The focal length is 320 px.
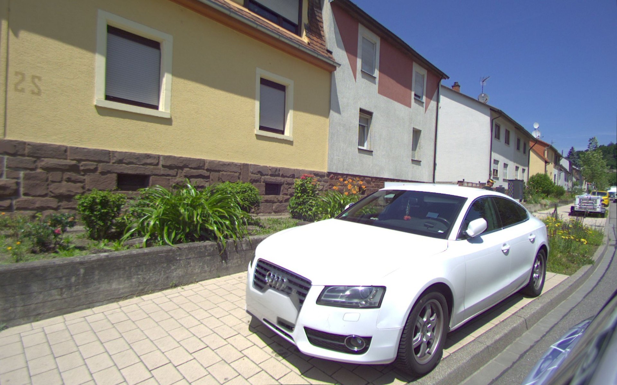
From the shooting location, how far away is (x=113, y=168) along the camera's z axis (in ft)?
19.6

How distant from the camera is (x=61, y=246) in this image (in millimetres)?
4175

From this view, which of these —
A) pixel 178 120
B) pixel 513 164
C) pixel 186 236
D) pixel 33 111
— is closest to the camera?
pixel 186 236

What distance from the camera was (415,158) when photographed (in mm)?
15488

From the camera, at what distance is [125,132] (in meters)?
6.18

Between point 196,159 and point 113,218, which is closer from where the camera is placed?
point 113,218

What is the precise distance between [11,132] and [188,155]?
2.90 meters

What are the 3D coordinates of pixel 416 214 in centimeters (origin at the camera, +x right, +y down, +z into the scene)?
(157, 34, 446)

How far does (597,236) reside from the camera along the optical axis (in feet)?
29.2

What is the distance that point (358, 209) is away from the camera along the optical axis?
4.07 meters

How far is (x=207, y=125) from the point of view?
737cm

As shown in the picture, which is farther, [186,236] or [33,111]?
[33,111]

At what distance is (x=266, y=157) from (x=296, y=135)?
1313 mm

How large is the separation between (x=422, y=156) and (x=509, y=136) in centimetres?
1851

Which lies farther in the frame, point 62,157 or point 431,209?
point 62,157

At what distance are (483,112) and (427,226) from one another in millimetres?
24157

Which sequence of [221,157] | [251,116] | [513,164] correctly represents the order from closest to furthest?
[221,157]
[251,116]
[513,164]

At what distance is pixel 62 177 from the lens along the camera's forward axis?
545 cm

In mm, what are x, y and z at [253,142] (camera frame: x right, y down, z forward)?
(-1338, -1161, 8331)

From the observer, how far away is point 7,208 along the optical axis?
4956 millimetres

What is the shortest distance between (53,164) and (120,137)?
3.86 feet

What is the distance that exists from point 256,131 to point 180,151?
215 cm

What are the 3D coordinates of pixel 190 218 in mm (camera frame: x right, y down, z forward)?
(-1690, 426, 4741)
